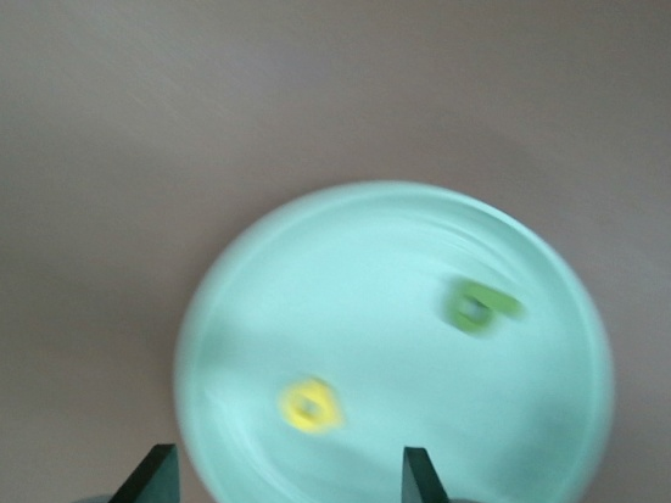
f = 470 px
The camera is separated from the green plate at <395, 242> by 23 cm.
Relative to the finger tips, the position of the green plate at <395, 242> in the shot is higher.
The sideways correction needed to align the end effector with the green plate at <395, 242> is 5 cm to the right.
